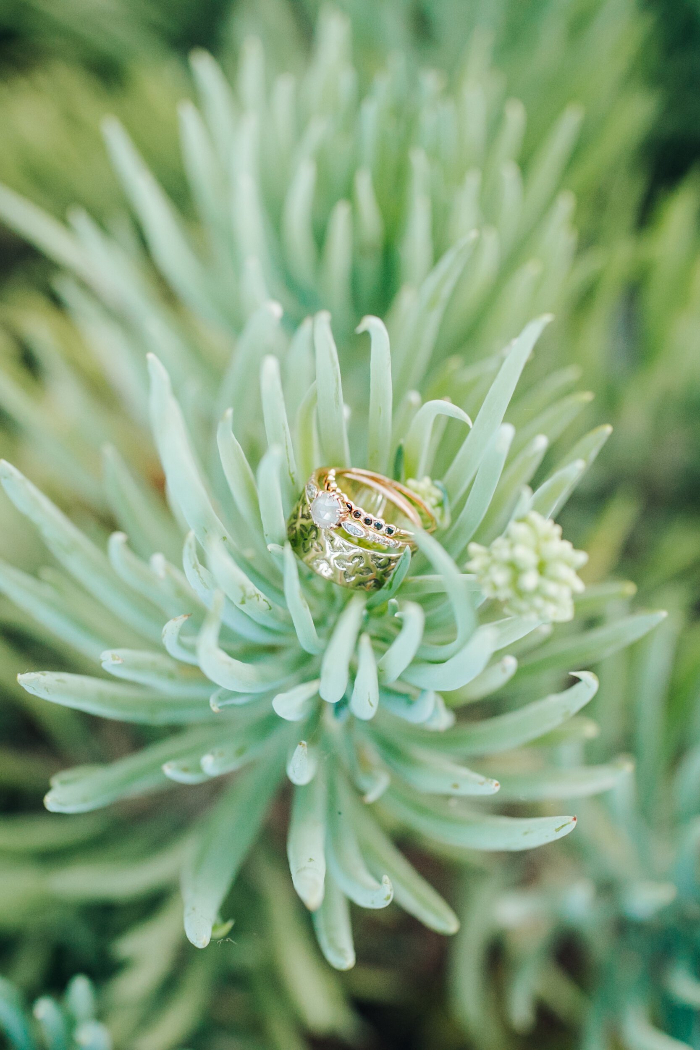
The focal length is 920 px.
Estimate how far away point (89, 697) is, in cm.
13.7
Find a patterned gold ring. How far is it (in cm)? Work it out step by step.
Pixel: (356, 526)
Edges: (288, 531), (436, 520)
Size in pixels = √((436 − 288)² + (531 − 520)²) = 148 px
Physical size ≈ 2.3 cm
Distance = focal length × physical size / size in pixels = 920 × 2.3 / 148 = 14.3 cm
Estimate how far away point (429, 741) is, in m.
0.150
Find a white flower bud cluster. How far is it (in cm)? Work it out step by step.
Pixel: (530, 569)
Edges: (470, 543), (580, 592)
Size in pixels = √((580 − 470)² + (592 − 543)²) = 120 px
Physical size ≈ 1.5 cm
Distance = focal length × physical size / size in pixels = 920 × 1.5 / 120 = 11.5 cm
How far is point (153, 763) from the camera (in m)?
0.152
